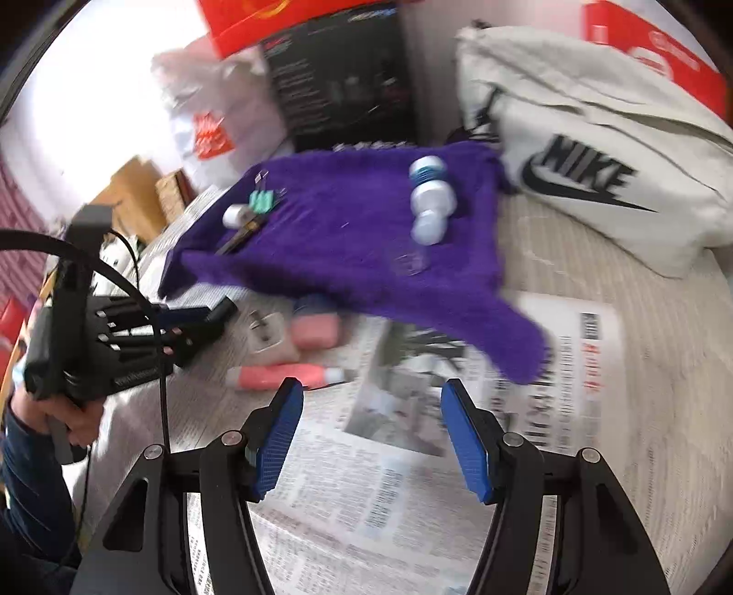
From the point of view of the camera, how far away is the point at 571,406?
0.131 meters

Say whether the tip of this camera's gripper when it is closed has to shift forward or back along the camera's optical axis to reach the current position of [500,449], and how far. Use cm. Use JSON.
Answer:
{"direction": "back", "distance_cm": 5.9}

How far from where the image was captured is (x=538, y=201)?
0.254 m

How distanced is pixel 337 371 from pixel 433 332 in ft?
0.223

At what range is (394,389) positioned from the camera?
0.167 meters

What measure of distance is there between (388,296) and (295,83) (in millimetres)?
361

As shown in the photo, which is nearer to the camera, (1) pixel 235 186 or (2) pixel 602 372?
(2) pixel 602 372

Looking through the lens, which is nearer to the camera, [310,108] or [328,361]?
[328,361]

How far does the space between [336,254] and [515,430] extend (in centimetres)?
19.6

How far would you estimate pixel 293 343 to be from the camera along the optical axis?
0.603 feet

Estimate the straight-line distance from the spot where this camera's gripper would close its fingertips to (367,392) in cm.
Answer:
4.3

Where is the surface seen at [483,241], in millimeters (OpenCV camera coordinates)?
(75, -48, 180)

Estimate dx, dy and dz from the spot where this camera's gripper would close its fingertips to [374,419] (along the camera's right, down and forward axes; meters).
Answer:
(0.000, 0.027, 0.029)

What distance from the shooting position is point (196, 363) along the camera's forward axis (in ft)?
0.676

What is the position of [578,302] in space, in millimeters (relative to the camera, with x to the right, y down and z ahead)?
(150, -7, 167)

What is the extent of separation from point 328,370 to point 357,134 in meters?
0.346

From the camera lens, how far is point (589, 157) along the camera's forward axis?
16.1cm

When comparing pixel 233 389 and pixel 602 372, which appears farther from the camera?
pixel 233 389

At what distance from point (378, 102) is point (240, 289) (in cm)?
29.6

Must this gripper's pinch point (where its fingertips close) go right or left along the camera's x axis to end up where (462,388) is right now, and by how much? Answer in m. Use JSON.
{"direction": "right", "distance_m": 0.034}

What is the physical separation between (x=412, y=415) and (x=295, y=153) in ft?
1.476

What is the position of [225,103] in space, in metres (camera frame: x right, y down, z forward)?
(-0.210, -0.296, 0.275)

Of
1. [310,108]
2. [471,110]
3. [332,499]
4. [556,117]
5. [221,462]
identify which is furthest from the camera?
[310,108]

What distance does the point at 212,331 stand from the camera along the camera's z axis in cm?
21.1

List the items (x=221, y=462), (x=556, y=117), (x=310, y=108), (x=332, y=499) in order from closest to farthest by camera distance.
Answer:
(x=221, y=462)
(x=332, y=499)
(x=556, y=117)
(x=310, y=108)

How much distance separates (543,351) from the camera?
0.454ft

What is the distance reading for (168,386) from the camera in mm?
195
